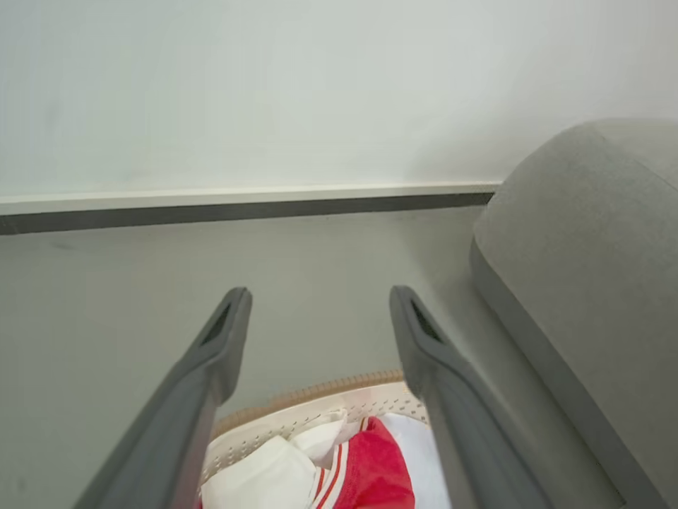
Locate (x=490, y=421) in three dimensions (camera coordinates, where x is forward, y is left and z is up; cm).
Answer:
(6.4, -2.8, -3.1)

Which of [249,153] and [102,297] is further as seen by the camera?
[249,153]

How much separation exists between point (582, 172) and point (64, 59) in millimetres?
642

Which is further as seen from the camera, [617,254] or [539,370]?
[539,370]

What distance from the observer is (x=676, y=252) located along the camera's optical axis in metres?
0.361

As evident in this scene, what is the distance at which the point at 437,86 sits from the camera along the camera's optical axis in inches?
23.58

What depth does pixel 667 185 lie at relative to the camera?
0.384 metres

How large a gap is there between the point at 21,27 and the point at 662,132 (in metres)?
0.758

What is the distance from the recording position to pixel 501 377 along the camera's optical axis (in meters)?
0.552

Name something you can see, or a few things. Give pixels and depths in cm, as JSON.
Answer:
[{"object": "basket", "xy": [326, 389], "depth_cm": 30.9}, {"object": "clothing", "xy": [376, 470], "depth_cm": 31.6}]

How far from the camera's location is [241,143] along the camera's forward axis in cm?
54.6

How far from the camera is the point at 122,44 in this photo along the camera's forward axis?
396mm

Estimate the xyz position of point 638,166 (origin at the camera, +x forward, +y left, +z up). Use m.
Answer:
(0.407, -0.340, 0.100)

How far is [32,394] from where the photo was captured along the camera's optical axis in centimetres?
36.3

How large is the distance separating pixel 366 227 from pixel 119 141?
46.5 cm

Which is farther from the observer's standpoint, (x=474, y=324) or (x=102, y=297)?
(x=474, y=324)

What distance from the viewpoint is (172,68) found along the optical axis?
434 mm

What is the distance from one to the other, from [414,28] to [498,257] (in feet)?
1.186
